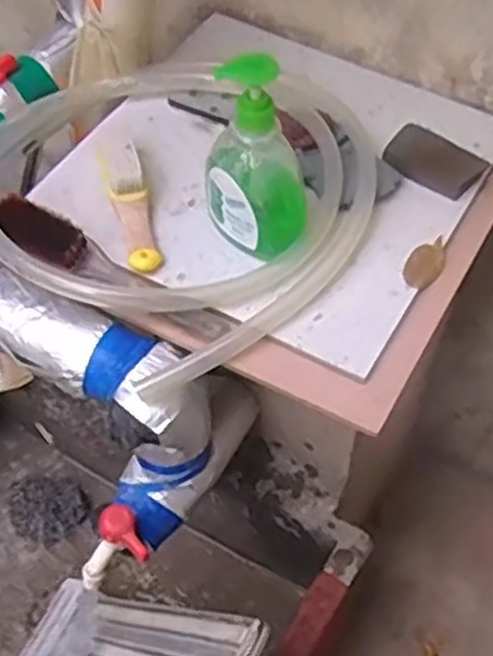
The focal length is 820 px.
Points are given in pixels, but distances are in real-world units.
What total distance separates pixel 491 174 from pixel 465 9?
0.502 feet

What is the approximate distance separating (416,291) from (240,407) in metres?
0.209

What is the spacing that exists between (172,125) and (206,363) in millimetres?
271

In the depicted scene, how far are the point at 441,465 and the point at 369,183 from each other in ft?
2.370

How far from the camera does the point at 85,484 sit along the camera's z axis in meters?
1.113

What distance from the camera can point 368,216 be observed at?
2.419 ft

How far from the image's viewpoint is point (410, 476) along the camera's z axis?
1332 millimetres

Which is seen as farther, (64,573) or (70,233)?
(64,573)

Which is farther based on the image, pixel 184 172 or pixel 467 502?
pixel 467 502

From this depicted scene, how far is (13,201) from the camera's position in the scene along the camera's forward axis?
2.400 ft

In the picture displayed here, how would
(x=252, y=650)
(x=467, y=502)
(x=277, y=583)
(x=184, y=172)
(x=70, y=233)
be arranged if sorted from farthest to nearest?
(x=467, y=502) → (x=277, y=583) → (x=184, y=172) → (x=70, y=233) → (x=252, y=650)

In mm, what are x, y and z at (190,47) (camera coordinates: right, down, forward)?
(-61, -308, 939)

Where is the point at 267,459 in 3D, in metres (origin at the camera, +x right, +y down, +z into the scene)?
(0.024, 0.147, 0.912)

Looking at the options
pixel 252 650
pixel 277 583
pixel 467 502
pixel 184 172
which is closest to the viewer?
pixel 252 650

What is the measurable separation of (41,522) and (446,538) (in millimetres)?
628

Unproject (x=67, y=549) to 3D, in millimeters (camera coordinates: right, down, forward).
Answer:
(-235, 291, 1078)

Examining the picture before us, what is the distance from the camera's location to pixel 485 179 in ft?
2.593

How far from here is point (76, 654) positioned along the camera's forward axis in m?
0.871

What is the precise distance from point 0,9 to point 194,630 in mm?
835

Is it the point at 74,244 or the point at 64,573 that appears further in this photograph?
the point at 64,573

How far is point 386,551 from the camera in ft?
4.169

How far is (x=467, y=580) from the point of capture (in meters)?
1.257

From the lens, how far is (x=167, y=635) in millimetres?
749
